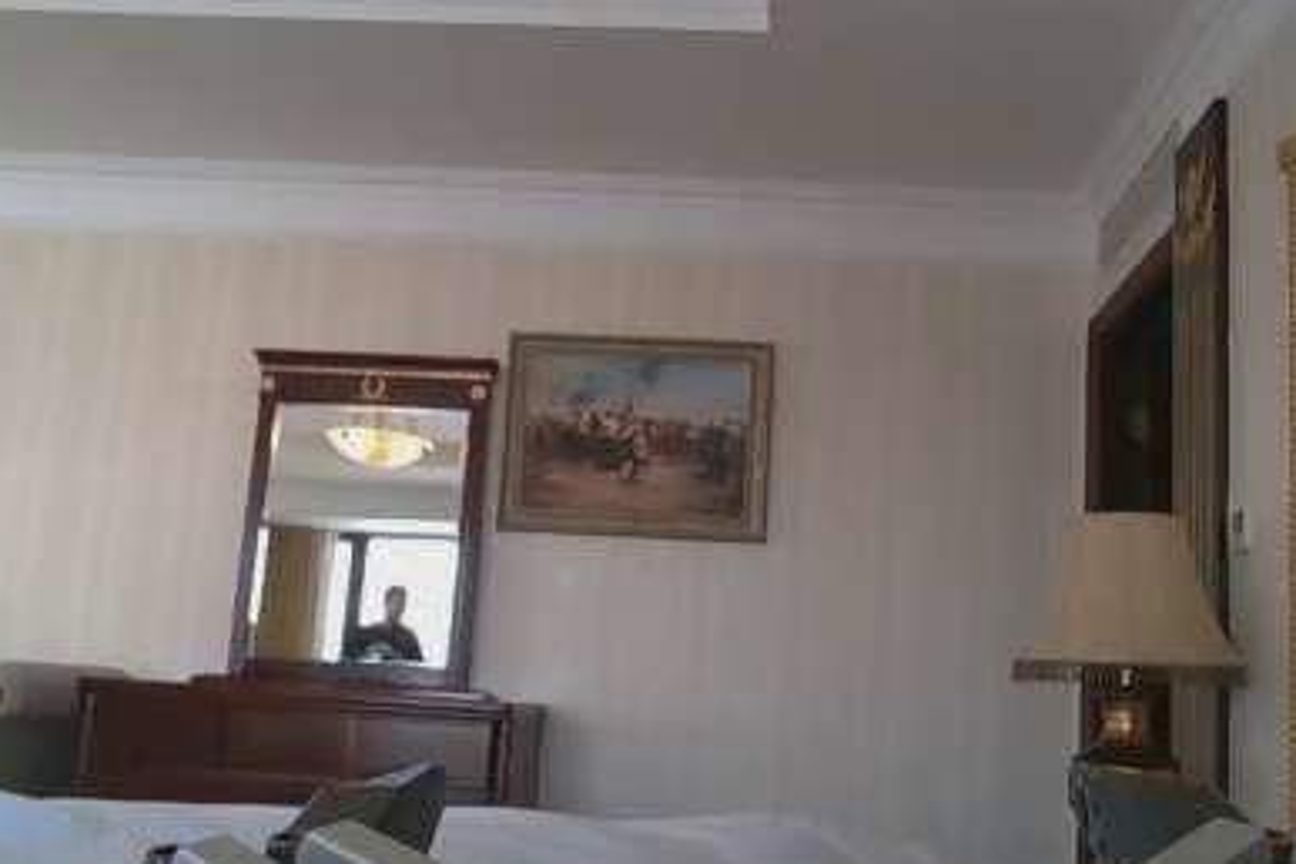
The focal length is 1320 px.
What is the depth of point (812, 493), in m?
3.92
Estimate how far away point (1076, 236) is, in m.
4.00
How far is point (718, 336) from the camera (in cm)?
401.6
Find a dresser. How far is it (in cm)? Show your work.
Position in the image: (219, 738)
Edge pixels: (81, 738), (540, 743)
Apparent span = √((540 - 81)² + (743 - 738)²) = 459 px
Real span ≈ 119.8 cm
Distance = focal length · real span / apparent span = 1320 · 119.8 / 459 = 344.5 cm
